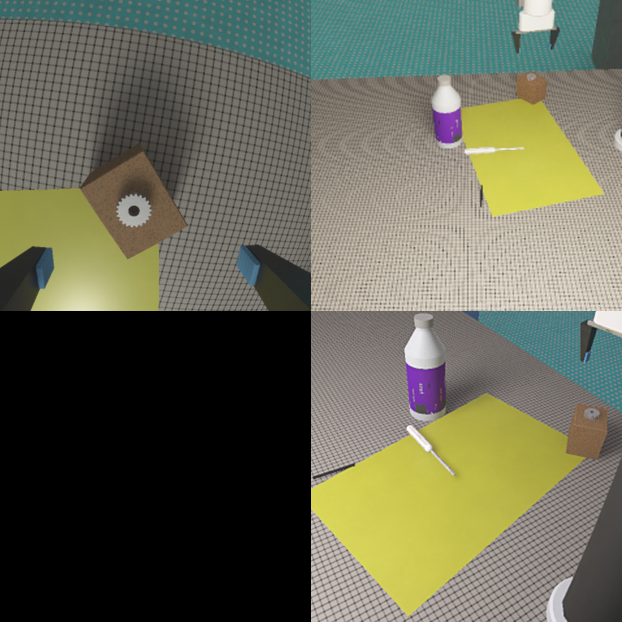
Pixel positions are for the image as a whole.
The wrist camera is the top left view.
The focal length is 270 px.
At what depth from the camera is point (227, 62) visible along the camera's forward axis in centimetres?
24.1

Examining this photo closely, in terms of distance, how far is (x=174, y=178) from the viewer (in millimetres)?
248

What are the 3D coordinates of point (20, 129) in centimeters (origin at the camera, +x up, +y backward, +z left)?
(2.5, -22.7, 12.6)

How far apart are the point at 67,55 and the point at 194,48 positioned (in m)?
0.119

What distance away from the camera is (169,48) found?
0.233 meters

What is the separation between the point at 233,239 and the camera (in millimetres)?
264

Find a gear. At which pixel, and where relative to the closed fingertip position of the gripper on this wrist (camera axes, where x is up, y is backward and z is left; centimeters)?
[131, 216], offset (0.3, -7.1, 1.4)

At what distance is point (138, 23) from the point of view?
110.6 centimetres

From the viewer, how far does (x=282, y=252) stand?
0.274 meters

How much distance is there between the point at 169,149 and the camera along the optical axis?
0.244 m

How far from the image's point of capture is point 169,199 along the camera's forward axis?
0.186m

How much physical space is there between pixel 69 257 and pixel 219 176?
0.169 meters

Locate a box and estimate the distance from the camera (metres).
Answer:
[127, 182], 0.182 metres

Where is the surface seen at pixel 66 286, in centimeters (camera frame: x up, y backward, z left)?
(-14.2, -25.1, 9.2)

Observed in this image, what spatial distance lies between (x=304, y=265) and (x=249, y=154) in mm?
170

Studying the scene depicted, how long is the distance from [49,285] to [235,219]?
20.9cm
